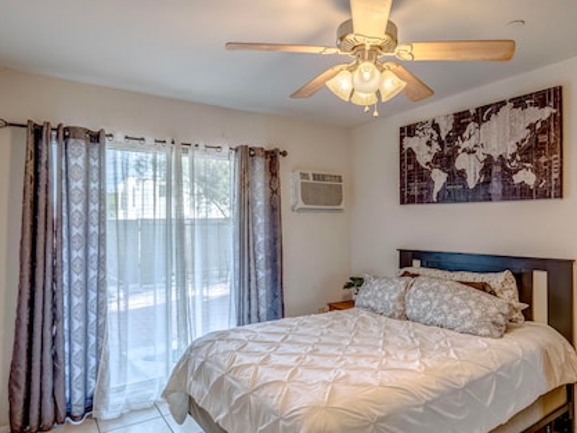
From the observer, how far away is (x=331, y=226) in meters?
4.26

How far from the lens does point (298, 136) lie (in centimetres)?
408

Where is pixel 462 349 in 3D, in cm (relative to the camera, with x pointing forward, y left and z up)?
(211, -98, -74)

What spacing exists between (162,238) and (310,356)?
5.85ft

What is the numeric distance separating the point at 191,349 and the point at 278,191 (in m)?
1.74

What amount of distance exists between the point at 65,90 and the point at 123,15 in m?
1.27

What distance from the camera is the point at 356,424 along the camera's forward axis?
5.04 ft

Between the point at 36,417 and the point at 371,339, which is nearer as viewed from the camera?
the point at 371,339

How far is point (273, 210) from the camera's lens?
3.79 metres

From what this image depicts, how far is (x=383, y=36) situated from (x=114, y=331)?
9.30ft

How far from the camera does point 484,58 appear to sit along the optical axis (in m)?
1.73

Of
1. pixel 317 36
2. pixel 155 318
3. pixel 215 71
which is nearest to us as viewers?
pixel 317 36

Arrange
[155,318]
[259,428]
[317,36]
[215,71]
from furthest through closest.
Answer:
1. [155,318]
2. [215,71]
3. [317,36]
4. [259,428]

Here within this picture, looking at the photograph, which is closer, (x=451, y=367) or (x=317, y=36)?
(x=451, y=367)

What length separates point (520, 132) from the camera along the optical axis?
266cm

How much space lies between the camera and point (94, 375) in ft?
10.3

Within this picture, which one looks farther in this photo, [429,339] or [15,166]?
[15,166]

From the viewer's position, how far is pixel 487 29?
6.72ft

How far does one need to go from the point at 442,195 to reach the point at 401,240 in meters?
0.65

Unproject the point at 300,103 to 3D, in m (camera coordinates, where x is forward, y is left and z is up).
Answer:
(3.54, -0.13, 1.02)

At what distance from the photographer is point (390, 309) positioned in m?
2.94

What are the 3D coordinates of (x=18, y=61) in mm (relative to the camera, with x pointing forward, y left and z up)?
(2825, 1742, 1018)

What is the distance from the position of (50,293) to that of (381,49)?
2.69 metres
